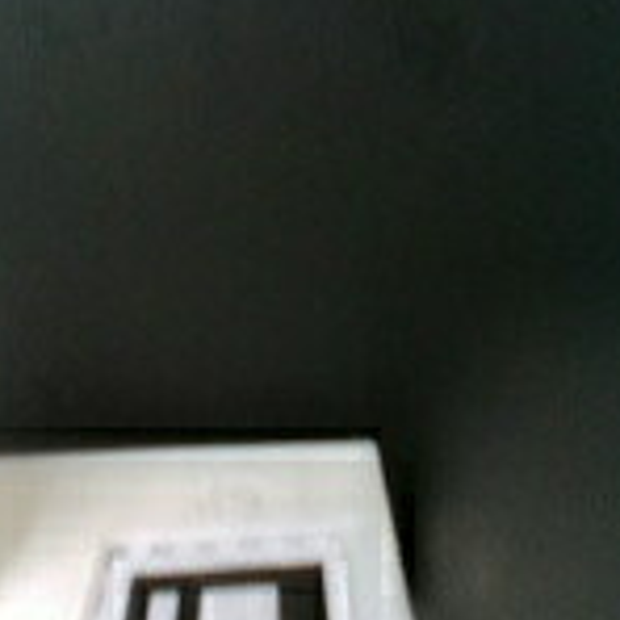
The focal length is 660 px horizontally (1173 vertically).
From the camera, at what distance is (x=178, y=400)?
0.290ft

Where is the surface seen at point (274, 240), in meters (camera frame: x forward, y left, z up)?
(0.085, 0.005, 0.005)

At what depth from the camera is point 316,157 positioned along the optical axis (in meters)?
0.08

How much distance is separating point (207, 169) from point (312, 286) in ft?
0.05

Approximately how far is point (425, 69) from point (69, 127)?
0.04 metres

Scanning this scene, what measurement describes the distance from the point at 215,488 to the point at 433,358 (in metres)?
0.03

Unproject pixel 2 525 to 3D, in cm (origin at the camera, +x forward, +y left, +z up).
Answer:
(7.5, 3.6, -1.4)

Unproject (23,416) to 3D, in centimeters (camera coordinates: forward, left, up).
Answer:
(8.8, 3.9, -0.8)

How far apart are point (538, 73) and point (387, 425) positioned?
0.03 m

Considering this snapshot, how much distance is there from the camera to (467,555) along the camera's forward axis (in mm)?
93

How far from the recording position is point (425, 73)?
8.2cm

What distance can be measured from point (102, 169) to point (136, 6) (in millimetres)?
12

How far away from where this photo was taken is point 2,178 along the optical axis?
83 mm

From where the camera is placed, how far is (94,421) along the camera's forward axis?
0.291ft

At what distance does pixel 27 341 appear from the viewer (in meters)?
0.09

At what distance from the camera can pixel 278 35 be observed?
0.08 m

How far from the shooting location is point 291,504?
77 millimetres

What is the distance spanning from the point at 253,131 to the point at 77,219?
0.077 feet
